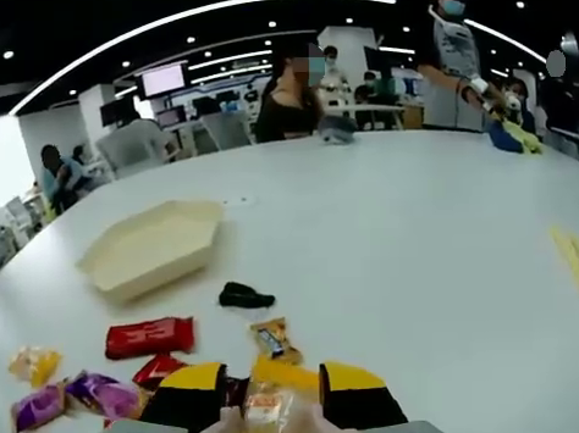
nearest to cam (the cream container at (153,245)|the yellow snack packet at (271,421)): The yellow snack packet
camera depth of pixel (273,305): 20.5 cm
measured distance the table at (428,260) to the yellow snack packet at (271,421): 20.7 cm
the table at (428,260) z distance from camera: 22.8 cm
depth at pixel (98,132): 434.1 cm
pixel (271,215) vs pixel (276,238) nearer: Pixel (276,238)
